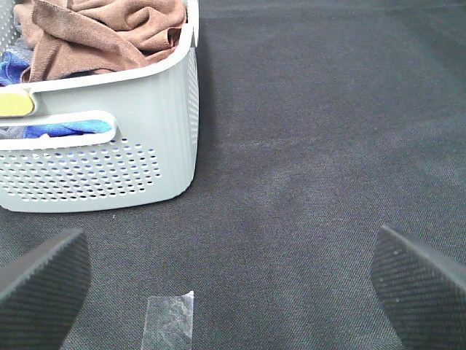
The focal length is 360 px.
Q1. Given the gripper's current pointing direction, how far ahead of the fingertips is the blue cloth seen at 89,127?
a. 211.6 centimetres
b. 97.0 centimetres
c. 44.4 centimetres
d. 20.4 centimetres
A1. d. 20.4 centimetres

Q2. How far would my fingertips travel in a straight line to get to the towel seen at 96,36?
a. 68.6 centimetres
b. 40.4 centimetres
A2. b. 40.4 centimetres

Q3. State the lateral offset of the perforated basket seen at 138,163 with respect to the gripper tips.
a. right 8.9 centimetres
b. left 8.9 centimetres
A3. b. left 8.9 centimetres

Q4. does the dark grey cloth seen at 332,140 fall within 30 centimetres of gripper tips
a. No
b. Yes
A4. a. No

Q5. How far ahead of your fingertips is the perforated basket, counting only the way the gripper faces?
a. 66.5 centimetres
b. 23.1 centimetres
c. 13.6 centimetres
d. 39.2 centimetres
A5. b. 23.1 centimetres

